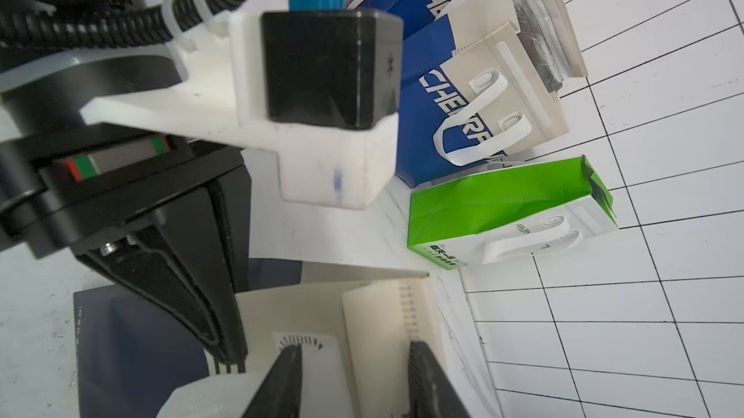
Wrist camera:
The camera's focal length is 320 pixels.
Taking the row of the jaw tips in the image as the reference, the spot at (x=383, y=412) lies below it.
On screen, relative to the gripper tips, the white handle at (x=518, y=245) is higher.
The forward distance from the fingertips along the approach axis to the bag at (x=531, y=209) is 11.8 in.
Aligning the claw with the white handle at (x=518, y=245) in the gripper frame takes 8.7 in to the right and 7.4 in down.
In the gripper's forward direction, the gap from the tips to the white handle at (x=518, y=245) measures 11.6 in.
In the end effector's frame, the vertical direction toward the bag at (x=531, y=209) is down.
